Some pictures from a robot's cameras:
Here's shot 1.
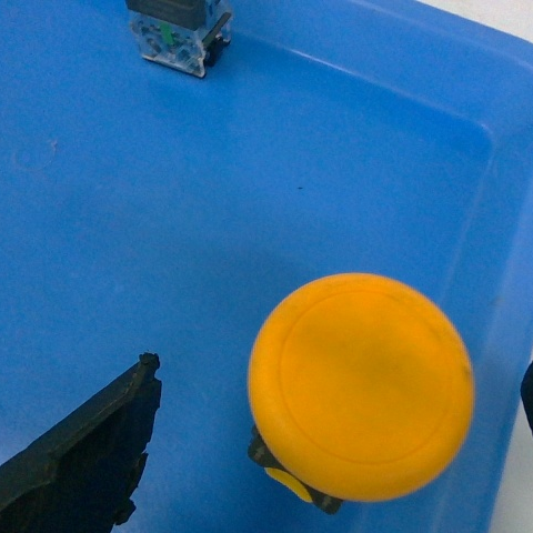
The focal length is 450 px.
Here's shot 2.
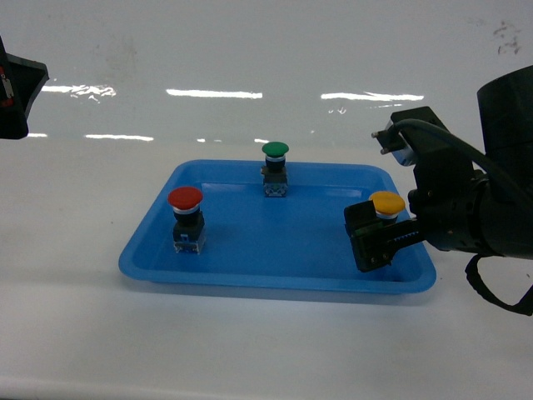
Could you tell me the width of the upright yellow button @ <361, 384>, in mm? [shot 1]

38

